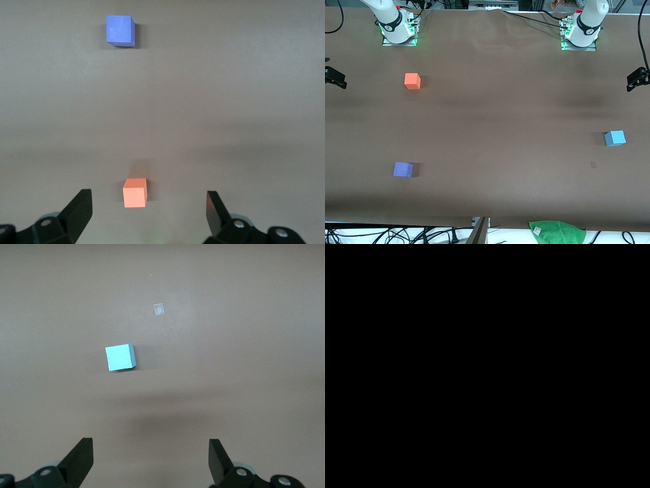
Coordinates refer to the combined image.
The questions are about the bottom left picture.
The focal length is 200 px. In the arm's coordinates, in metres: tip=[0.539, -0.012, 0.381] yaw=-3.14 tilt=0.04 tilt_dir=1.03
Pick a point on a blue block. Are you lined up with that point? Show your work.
Blue block: at (121, 356)
Spot straight below the gripper: (163, 373)
Offset right in the image: about -0.104 m
Offset up in the image: about 0.053 m
Image right, in the arm's axes = (cos(yaw), sin(yaw)) = (cos(-3.14), sin(-3.14)) = (-1.000, -0.002)
Image up, in the arm's axes = (-sin(yaw), cos(yaw)) = (0.002, -1.000)
Move = offset right * image right + offset up * image up = -0.104 * (-1.000, -0.002) + 0.053 * (0.002, -1.000) = (0.104, -0.053) m
New position = tip + move = (0.539, -0.012) + (0.104, -0.053) = (0.643, -0.065) m
Length of the move = sqrt(0.104^2 + (-0.053)^2) = 0.117 m
Lined up (within 0.02 m)? 0.117 >= 0.02, so no
